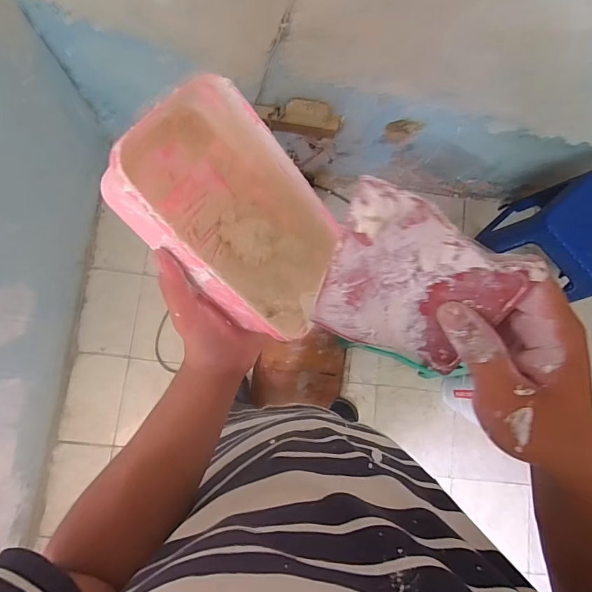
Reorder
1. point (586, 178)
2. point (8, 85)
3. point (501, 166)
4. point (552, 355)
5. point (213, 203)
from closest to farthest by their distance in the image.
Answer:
1. point (552, 355)
2. point (213, 203)
3. point (8, 85)
4. point (586, 178)
5. point (501, 166)

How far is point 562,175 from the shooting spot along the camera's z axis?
1.350 meters

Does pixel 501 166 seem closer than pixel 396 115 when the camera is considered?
No

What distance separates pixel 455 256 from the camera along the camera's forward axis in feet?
0.711

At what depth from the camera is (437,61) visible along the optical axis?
942 millimetres

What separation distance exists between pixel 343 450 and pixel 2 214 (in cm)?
100.5

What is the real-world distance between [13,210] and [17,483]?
0.784 meters

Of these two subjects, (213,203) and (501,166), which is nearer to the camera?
(213,203)

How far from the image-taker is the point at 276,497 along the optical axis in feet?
1.023

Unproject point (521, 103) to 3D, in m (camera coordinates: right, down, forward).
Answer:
(0.581, -0.494, 1.023)

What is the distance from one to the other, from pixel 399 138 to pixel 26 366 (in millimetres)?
1287

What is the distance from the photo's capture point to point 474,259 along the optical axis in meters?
0.213

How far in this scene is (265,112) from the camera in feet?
3.909

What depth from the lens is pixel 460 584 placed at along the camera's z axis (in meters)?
0.234

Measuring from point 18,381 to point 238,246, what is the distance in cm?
105.0

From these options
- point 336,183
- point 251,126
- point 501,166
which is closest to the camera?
point 251,126

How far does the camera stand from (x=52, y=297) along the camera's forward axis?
46.13 inches

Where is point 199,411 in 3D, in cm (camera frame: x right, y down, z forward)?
(-8.4, 10.0, 34.4)

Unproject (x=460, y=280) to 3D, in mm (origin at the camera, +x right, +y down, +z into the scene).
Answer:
(93, -9, 225)

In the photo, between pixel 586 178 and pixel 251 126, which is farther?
pixel 586 178

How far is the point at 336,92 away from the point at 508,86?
0.434 metres

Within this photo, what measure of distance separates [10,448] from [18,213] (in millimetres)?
645

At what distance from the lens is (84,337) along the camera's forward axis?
1376mm
